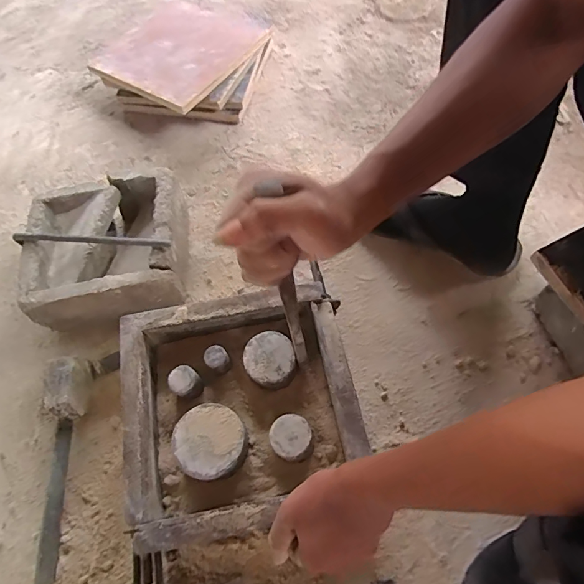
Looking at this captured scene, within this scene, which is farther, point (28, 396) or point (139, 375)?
point (28, 396)

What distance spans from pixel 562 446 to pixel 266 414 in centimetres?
33.4

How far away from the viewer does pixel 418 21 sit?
89.0 centimetres

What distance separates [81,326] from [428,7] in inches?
36.93

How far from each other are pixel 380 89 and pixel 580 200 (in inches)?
15.99

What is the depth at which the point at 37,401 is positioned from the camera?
1.899ft

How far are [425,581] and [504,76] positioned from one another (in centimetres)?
51.2

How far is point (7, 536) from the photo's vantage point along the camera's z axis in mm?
512

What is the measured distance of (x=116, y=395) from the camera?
1.889ft

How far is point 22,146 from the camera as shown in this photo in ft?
2.52

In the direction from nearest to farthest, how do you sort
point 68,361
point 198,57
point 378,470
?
point 378,470 < point 68,361 < point 198,57

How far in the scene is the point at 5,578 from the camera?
49.6 cm

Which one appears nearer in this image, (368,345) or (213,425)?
(213,425)

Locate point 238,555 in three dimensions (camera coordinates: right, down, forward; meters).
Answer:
(-0.061, 0.299, 0.476)

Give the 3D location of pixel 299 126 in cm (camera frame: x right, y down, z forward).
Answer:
(1.4, -30.8, 78.9)

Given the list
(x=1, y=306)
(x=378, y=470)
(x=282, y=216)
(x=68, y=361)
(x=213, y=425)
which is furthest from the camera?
(x=1, y=306)

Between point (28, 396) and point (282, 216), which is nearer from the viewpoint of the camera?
point (282, 216)

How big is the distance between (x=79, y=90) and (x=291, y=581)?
0.93 metres

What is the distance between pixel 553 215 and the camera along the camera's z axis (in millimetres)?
678

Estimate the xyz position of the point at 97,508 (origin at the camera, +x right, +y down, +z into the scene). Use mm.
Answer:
(-239, 267, 515)

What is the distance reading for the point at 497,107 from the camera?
1.083ft

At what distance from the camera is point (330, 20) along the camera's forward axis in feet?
3.02

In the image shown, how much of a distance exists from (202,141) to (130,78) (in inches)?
6.70
